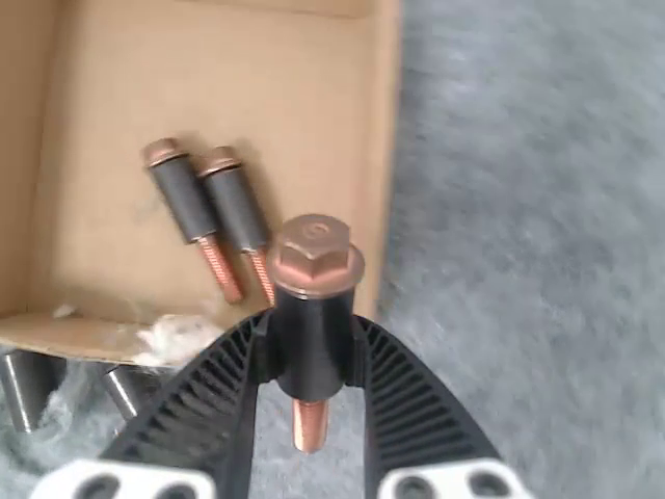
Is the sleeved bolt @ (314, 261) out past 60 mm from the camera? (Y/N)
Y
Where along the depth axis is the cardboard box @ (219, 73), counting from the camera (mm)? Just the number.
223
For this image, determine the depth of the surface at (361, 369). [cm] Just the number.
11.3
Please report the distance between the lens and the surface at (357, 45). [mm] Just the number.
225
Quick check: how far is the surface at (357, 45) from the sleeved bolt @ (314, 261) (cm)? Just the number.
16.0
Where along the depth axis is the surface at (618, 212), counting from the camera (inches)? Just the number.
9.0
